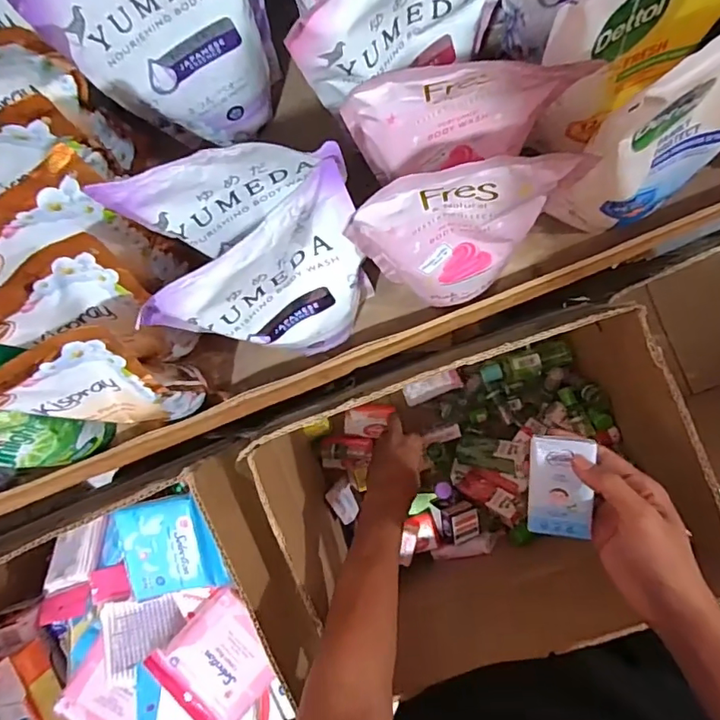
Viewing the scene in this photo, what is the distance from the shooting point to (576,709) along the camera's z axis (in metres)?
0.384

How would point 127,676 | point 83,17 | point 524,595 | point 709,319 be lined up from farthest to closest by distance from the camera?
point 709,319, point 524,595, point 127,676, point 83,17

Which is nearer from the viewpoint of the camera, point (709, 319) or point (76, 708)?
point (76, 708)

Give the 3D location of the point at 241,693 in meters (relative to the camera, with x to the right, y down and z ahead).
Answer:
(-0.109, 0.306, 0.480)

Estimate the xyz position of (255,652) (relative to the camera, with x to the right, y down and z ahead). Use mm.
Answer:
(-98, 274, 489)

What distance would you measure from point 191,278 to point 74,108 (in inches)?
7.88

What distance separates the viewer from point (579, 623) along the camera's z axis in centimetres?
60.9

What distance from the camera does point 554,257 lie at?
0.434 meters

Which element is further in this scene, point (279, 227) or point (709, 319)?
point (709, 319)

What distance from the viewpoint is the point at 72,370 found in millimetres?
317

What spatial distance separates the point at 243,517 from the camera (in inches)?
19.89

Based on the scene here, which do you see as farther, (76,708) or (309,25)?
(76,708)

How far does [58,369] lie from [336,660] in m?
0.274

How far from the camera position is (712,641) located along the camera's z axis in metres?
0.347

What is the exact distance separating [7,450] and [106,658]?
0.818 feet

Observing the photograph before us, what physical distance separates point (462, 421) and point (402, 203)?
1.653 feet

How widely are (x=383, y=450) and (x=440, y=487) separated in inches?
3.70

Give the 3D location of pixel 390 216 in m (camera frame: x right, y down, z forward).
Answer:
(0.016, -0.078, 0.285)

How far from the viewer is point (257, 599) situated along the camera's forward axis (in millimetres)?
466

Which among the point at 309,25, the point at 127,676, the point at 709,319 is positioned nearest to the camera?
the point at 309,25

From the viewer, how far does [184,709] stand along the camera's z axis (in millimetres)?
490

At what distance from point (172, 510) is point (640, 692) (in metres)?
0.435

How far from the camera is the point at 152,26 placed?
0.336 m
